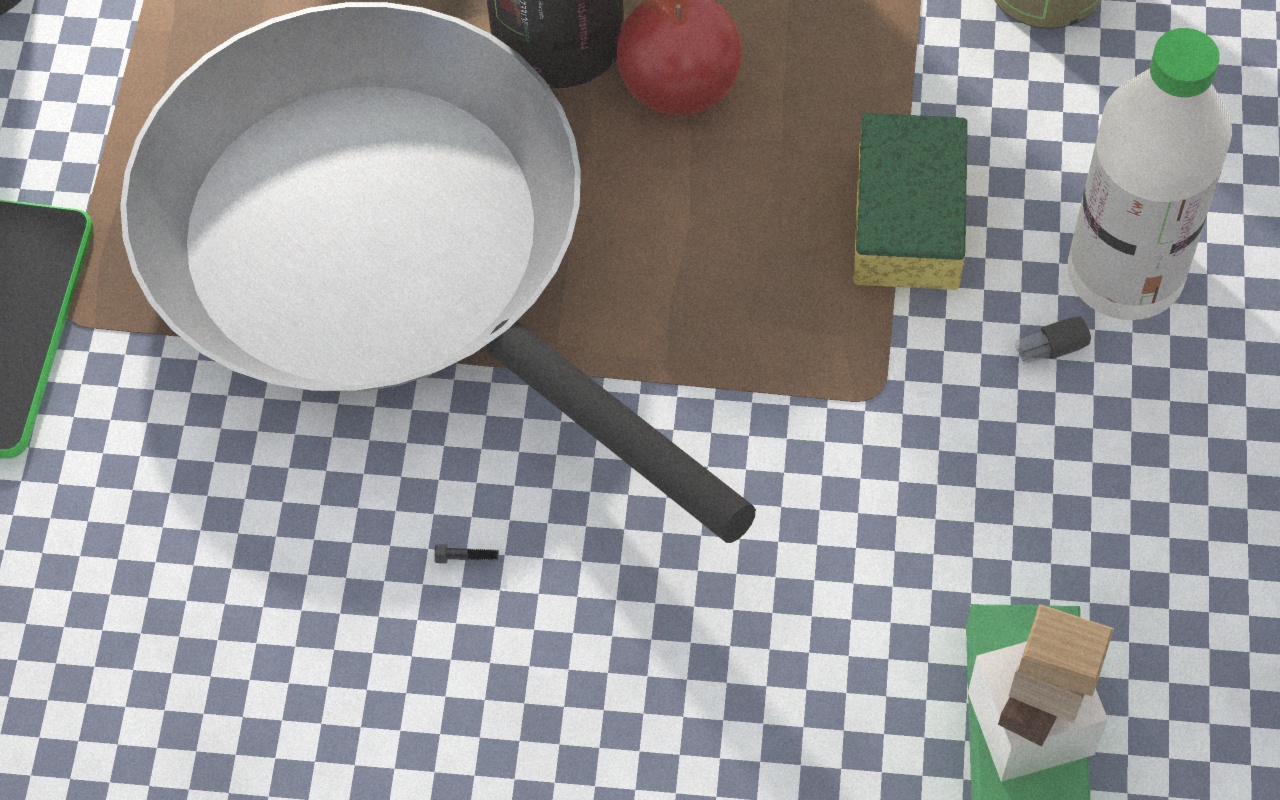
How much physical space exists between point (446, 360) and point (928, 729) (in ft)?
0.99

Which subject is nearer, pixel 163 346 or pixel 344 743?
pixel 344 743

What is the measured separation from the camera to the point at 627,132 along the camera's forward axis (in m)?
1.38

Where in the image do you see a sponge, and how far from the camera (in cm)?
[911, 201], 130.7 cm

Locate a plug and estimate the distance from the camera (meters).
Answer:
(1054, 340), 1.293 meters

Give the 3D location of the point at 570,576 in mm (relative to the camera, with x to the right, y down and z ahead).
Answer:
(-35, 88, 1254)

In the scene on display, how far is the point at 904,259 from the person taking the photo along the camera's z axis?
4.263ft

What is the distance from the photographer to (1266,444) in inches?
50.31

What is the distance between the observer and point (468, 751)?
1.21 m

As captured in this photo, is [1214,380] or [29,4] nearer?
[1214,380]

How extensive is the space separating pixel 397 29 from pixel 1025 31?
0.35 metres

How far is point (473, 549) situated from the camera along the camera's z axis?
4.118ft

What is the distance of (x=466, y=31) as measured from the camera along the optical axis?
1358 mm

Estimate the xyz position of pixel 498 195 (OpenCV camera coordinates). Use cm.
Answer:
(-7.6, -11.0, 135.4)

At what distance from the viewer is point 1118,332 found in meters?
1.31

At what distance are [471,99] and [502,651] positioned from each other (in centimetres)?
32.1

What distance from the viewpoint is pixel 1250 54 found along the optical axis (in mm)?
1391

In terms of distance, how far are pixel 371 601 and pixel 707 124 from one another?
0.33m

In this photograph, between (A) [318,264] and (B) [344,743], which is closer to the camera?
(B) [344,743]
